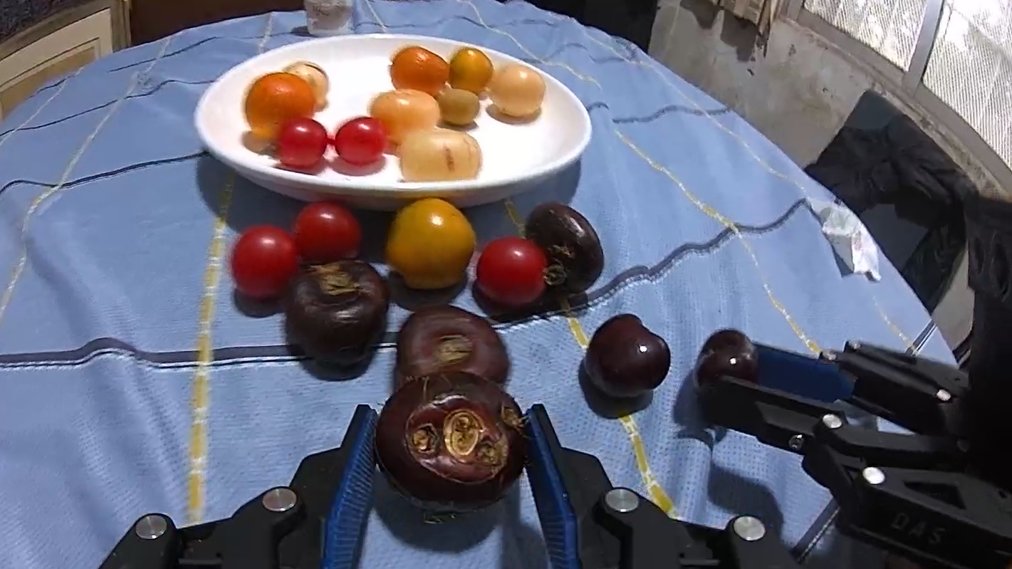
Q: Is the yellow tomato at x=429, y=250 down or up from the white plate at x=520, y=154 as it appears in the image?
A: down
Q: With the yellow tomato at x=429, y=250 as the fixed target, is the dark purple fruit at x=627, y=359 moved down or up in the image?
A: up
Q: Seen from the camera, does the dark purple fruit at x=627, y=359 have to move closer or farther to get over to the white plate at x=520, y=154?
A: farther
